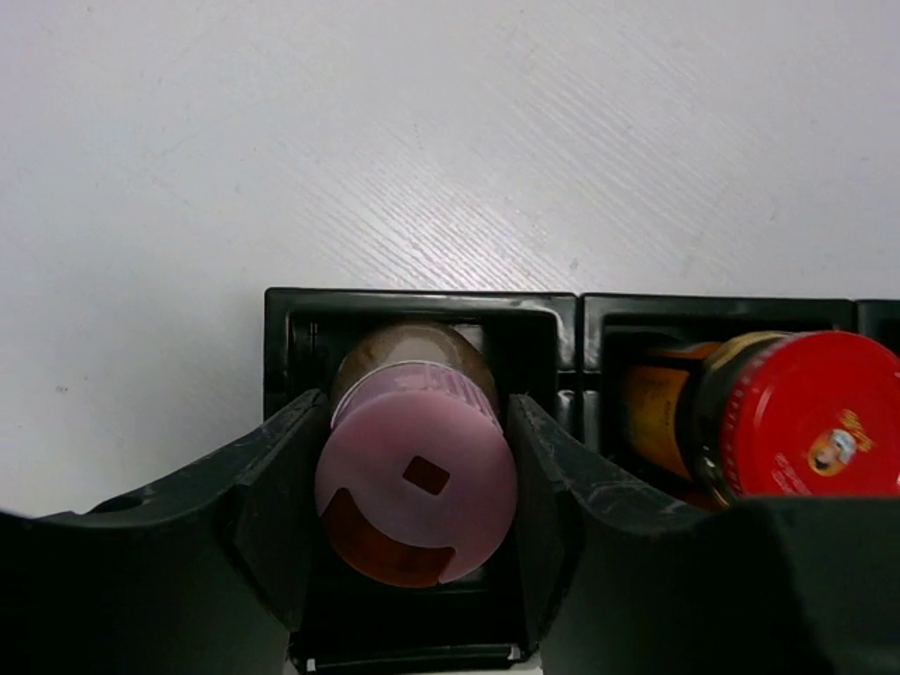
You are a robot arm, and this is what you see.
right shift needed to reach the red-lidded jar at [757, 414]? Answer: Yes.
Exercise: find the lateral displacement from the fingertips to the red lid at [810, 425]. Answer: My estimate is 11.7cm right.
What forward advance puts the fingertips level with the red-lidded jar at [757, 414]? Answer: It's 0.6cm.
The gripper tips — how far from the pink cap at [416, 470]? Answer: Around 3.0cm to the pink cap at [416, 470].
